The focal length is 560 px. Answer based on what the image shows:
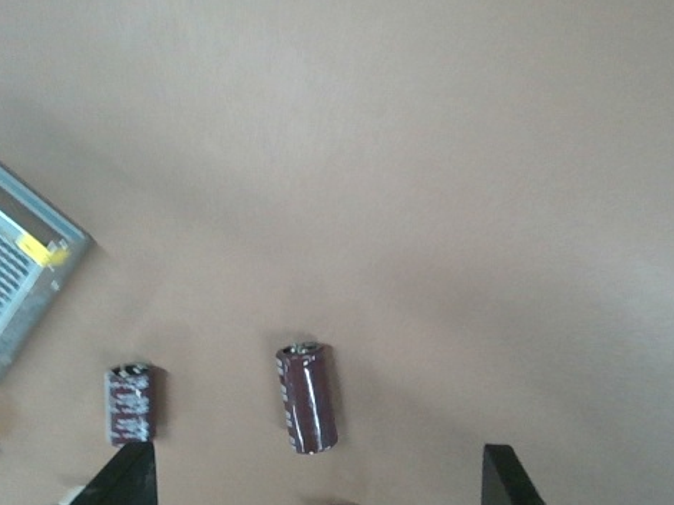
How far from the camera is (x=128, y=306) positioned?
1.199 ft

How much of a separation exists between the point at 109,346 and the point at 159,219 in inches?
3.67

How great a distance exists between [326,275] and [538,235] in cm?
12.9

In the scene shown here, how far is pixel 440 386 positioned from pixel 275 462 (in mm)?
120

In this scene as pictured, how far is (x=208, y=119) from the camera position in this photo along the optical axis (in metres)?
0.344

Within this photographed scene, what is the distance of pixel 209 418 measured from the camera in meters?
0.366

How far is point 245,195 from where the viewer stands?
34.6 centimetres

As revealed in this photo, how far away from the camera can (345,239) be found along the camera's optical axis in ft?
1.117

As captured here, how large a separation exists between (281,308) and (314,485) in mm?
120

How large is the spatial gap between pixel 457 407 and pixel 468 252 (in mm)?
97

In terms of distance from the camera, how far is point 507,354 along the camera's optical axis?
1.096 feet

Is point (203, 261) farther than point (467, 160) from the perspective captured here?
Yes

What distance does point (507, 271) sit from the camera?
329 millimetres

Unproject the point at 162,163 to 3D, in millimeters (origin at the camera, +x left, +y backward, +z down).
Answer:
(109, -351, -55)

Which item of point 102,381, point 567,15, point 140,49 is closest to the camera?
point 567,15

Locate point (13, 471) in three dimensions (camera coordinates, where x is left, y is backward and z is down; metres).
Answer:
(0.228, -0.392, 0.155)

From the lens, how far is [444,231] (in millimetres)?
331

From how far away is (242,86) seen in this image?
338mm

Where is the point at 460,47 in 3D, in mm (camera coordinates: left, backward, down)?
(-71, -319, -118)

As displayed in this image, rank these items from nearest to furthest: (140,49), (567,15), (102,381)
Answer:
(567,15), (140,49), (102,381)

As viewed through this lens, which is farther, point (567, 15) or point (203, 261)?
point (203, 261)

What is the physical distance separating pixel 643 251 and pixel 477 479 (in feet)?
0.568

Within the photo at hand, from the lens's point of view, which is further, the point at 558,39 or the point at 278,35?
the point at 278,35
